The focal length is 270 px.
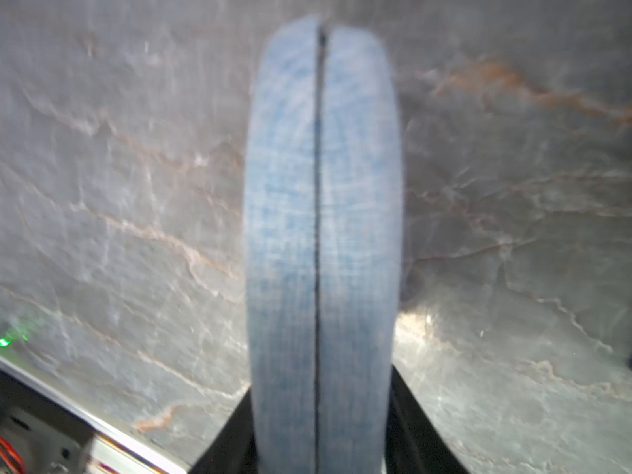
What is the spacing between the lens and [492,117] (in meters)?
0.09

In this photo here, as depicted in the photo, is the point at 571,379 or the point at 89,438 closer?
the point at 571,379

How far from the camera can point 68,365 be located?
6.46 inches

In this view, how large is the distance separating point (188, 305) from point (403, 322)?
0.10 metres

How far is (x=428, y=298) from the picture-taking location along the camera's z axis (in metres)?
0.11

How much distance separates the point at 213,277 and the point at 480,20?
0.13 m

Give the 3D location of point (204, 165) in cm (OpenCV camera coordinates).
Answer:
(-4.5, -2.7, 10.9)

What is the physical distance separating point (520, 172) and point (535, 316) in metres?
0.05

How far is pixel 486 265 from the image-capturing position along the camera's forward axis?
0.324 ft

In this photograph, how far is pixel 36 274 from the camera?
0.15 meters

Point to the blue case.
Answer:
[322, 205]

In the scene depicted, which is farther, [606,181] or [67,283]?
[67,283]

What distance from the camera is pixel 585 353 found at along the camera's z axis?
10.1 centimetres

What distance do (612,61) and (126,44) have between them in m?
0.16

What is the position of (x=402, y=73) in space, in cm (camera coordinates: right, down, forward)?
(2.9, -5.1, 8.6)

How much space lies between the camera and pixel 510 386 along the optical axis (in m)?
0.11

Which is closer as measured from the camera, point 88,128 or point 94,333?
point 88,128

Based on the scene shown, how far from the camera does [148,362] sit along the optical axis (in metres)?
0.15
